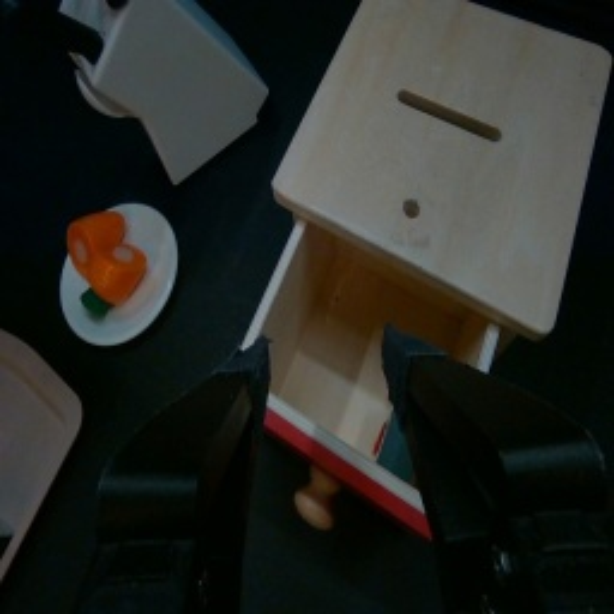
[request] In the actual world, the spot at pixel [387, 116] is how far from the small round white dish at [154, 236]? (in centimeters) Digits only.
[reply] 21
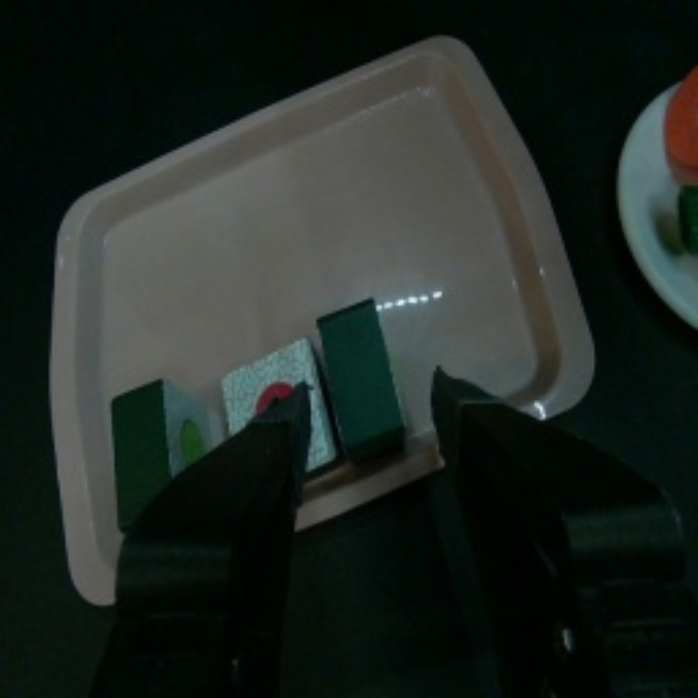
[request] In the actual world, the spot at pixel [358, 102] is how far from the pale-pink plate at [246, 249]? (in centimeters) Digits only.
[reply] 8
